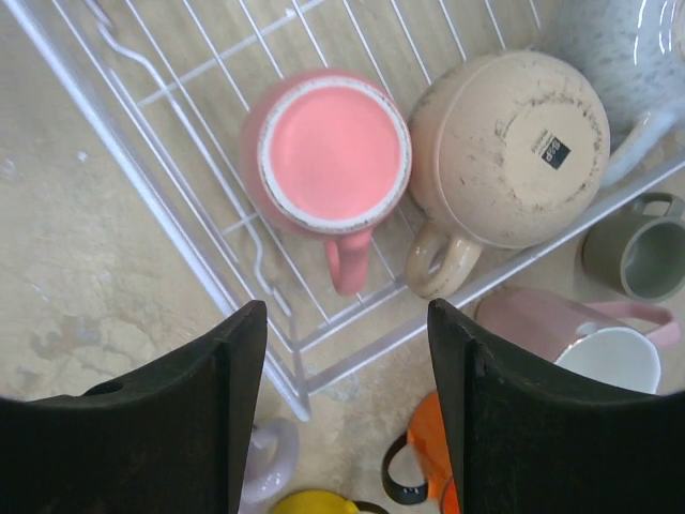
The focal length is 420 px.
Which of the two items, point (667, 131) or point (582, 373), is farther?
point (582, 373)

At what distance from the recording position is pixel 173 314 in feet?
1.01

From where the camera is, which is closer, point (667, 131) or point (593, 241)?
point (667, 131)

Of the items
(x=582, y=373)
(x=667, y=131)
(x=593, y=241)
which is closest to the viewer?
(x=667, y=131)

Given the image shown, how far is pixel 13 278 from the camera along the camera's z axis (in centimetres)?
28.2

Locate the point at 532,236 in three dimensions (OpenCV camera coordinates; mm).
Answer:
(87, -13, 200)

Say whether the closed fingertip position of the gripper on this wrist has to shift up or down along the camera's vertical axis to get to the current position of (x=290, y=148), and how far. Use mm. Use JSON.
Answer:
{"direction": "up", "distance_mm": 57}

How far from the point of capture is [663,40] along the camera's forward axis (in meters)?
0.19

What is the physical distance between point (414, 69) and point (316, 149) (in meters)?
0.18

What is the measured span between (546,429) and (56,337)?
13.22 inches

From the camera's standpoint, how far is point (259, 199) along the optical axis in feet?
0.54

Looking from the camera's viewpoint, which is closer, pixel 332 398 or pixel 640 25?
pixel 640 25

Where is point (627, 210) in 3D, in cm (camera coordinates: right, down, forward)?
(22.7, -4.3, 34.0)

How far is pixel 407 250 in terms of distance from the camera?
0.33 metres

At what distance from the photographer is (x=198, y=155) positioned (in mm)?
282

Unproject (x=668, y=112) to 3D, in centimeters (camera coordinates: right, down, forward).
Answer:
(15.6, -7.3, 20.4)

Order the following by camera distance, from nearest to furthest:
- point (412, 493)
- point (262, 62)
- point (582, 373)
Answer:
point (582, 373)
point (262, 62)
point (412, 493)

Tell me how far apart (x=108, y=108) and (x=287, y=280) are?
16.3 cm

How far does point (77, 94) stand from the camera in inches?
5.56

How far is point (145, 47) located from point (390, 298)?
24.1 centimetres

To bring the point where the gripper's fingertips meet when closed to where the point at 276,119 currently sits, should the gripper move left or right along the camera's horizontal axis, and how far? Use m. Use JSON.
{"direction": "left", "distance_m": 0.025}

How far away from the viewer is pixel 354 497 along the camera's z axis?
14.85 inches

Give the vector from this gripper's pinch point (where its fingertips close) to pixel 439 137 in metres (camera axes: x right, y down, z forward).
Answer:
(0.042, -0.073, 0.041)

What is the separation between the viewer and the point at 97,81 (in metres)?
0.26

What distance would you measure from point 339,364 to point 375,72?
19.7 cm

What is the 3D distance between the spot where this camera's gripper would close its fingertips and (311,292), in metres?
0.17

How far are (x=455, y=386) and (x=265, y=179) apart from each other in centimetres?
9.5
